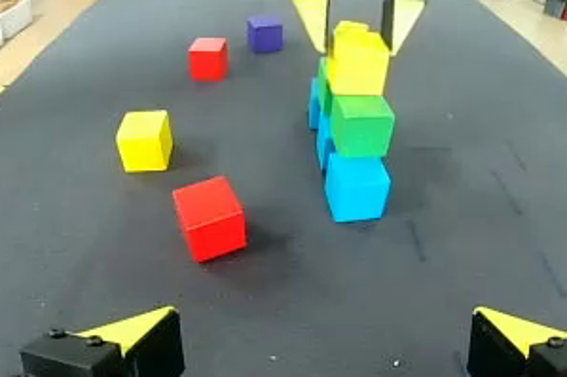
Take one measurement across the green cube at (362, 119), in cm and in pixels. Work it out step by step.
True size: about 3.4 cm
Edge pixels: (362, 97), (362, 156)
Apparent size = 156 - 97 = 59 px
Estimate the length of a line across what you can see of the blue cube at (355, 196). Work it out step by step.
True size: about 3.6 cm
Edge pixels: (353, 220), (360, 160)
Apparent size = sqrt((360 - 353)^2 + (220 - 160)^2) = 60 px
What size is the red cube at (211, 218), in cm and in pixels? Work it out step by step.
True size: about 3.9 cm
Edge pixels: (199, 182), (223, 252)
Apparent size = sqrt((223 - 199)^2 + (252 - 182)^2) = 74 px
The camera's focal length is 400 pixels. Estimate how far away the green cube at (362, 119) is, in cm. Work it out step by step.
Distance from the camera = focal length * true size / apparent size = 400 * 3.4 / 59 = 23.1 cm
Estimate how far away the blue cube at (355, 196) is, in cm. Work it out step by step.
Distance from the camera = focal length * true size / apparent size = 400 * 3.6 / 60 = 24.0 cm
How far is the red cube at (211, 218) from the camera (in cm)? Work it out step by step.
Distance from the camera = focal length * true size / apparent size = 400 * 3.9 / 74 = 21.1 cm
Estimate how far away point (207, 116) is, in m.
0.304
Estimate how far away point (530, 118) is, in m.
0.366
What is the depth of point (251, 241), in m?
0.219
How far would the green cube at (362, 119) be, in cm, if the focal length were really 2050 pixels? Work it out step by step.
Distance from the camera = focal length * true size / apparent size = 2050 * 3.4 / 59 = 118.1 cm
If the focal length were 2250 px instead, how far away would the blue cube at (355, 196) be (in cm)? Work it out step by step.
Distance from the camera = focal length * true size / apparent size = 2250 * 3.6 / 60 = 135.0 cm
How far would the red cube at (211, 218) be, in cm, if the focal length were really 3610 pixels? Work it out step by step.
Distance from the camera = focal length * true size / apparent size = 3610 * 3.9 / 74 = 190.3 cm
